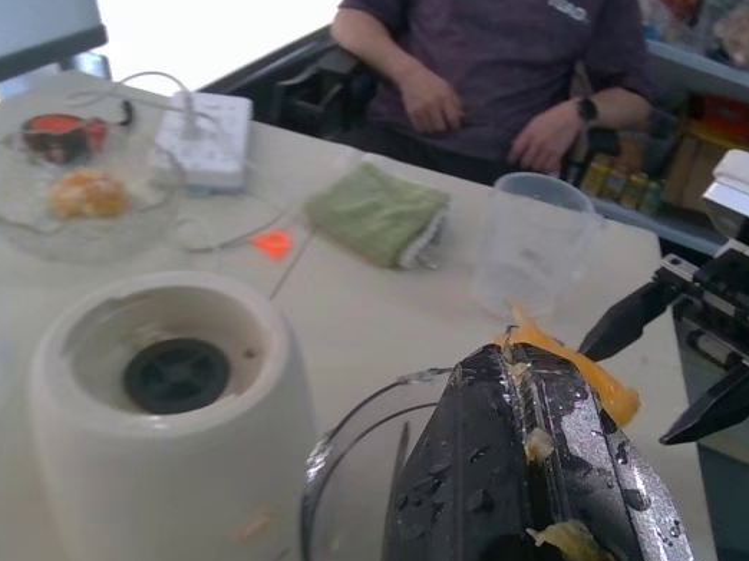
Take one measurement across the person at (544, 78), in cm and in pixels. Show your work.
True size: about 52.5 cm
Edge pixels: (379, 78), (647, 78)
Size in the image = 647 - 379 = 268 px
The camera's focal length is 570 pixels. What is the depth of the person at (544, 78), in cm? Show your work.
Distance from the camera = focal length * true size / size in the image = 570 * 52.5 / 268 = 111.7 cm
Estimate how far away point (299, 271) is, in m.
0.535
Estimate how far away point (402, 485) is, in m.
0.069
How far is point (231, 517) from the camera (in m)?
0.257
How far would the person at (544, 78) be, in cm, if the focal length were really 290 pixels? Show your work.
Distance from the camera = focal length * true size / size in the image = 290 * 52.5 / 268 = 56.8 cm
